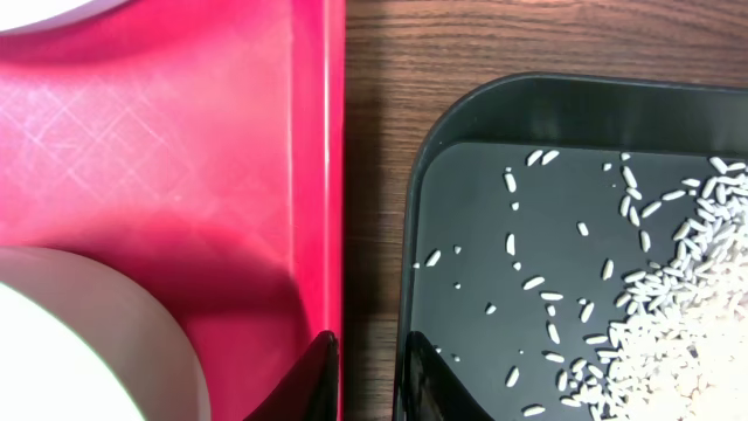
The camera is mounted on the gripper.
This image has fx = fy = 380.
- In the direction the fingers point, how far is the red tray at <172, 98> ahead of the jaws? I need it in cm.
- The red tray at <172, 98> is 5.8 cm ahead.
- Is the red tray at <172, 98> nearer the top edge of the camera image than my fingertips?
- Yes.
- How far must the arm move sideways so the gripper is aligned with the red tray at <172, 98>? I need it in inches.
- Something like 2.6 in left.
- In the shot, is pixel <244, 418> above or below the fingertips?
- Pixel <244, 418> appears below the fingertips in the shot.
